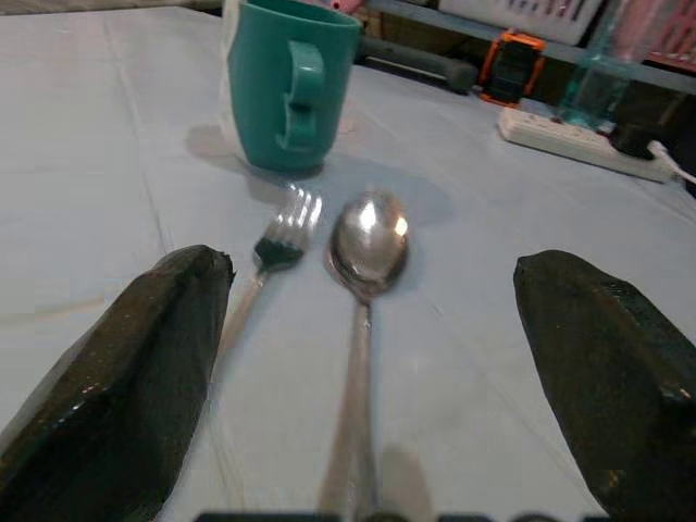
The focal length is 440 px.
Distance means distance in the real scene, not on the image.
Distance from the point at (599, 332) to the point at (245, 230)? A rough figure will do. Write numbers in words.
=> eighteen centimetres
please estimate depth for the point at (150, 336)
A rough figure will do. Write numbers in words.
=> six centimetres
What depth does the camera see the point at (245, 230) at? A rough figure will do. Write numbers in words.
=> twenty-two centimetres
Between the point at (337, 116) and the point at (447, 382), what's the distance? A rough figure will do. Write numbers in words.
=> seventeen centimetres
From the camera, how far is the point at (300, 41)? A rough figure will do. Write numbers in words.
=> twenty-two centimetres
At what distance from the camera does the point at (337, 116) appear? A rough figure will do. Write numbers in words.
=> twenty-seven centimetres
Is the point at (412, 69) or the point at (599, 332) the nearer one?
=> the point at (599, 332)
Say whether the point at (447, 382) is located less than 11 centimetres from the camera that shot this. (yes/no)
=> no
